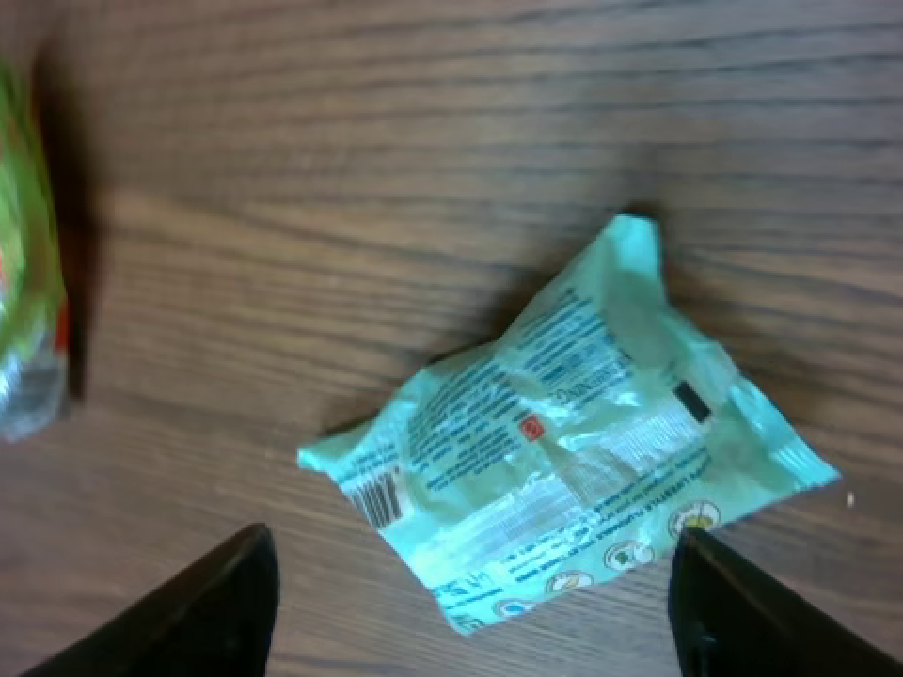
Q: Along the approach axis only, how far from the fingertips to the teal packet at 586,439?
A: 49 mm.
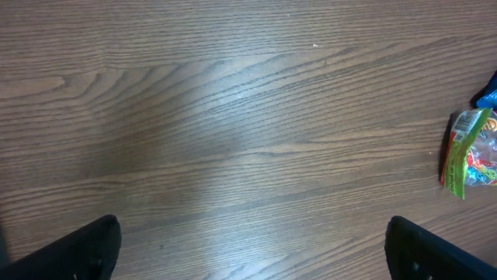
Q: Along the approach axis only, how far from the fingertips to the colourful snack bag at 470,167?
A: 257 mm.
